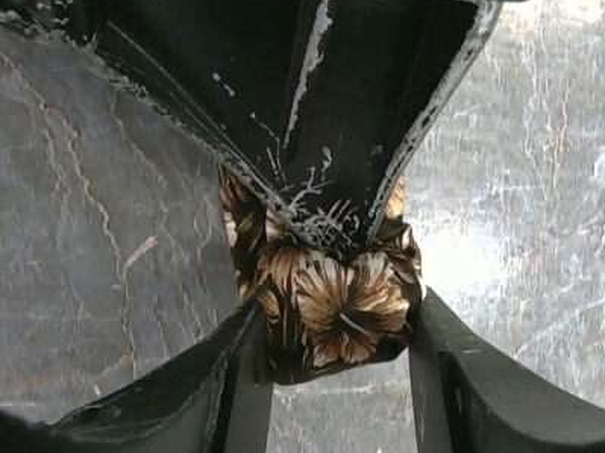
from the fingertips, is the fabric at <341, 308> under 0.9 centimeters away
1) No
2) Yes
1
